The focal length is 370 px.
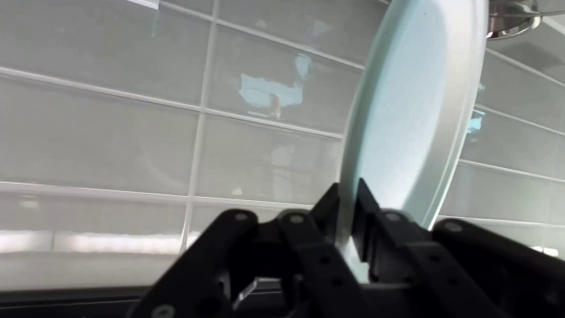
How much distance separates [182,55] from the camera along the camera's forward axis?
16.22 inches

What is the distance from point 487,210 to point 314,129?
0.441 m

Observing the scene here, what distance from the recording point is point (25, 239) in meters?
0.357

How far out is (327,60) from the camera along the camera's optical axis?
0.510 m

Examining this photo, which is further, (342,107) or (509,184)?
(509,184)

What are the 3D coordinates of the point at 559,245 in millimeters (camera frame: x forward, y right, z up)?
(884, 657, -204)

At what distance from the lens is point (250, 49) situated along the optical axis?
0.452 m

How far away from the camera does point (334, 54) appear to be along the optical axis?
515 millimetres

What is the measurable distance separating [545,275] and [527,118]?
799 mm

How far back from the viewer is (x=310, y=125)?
508mm

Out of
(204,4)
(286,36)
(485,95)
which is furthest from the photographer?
(485,95)

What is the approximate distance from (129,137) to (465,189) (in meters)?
0.588

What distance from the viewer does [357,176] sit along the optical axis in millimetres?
146

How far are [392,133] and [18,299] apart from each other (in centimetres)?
39.4

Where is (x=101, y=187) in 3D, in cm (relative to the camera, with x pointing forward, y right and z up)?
(38.4, -19.2, -3.1)

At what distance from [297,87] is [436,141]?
276 mm

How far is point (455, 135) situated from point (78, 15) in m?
0.356

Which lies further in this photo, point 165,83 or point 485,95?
point 485,95

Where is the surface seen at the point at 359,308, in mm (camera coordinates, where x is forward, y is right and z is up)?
(76, 16, -31)

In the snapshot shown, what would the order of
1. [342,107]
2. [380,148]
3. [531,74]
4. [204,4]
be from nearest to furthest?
[380,148] → [204,4] → [342,107] → [531,74]

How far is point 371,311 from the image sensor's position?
7.5 centimetres

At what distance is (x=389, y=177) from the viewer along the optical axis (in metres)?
0.216

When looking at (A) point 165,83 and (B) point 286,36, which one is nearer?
(A) point 165,83
